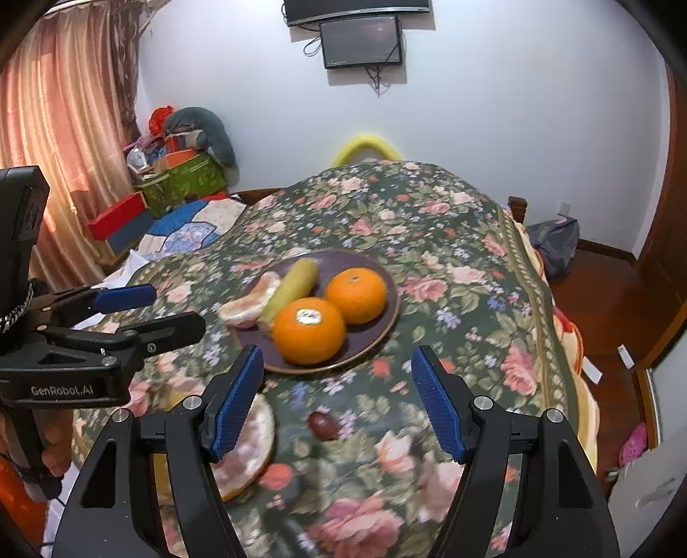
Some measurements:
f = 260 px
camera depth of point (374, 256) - 39.6 cm
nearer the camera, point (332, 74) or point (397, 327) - Point (397, 327)
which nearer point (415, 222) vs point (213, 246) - Point (415, 222)
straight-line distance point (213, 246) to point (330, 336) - 50.5 cm
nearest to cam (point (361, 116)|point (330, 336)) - Point (330, 336)
